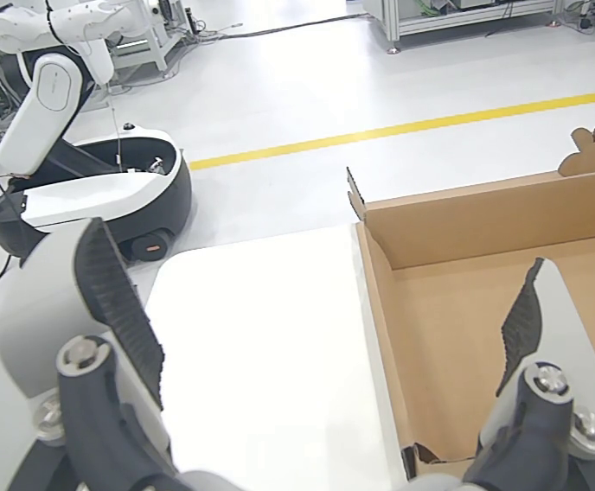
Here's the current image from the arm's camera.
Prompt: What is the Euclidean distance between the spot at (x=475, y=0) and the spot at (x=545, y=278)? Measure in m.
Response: My estimate is 3.312 m.

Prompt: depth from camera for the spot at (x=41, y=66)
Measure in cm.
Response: Maybe 127.2 cm.

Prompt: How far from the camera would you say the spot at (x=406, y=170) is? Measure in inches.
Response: I'd say 70.2 in.

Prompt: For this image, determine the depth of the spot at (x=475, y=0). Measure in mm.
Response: Maybe 2708 mm.

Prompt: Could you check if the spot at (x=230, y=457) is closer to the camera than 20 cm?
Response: Nope

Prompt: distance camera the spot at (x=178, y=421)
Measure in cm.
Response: Roughly 34.3 cm from the viewpoint.

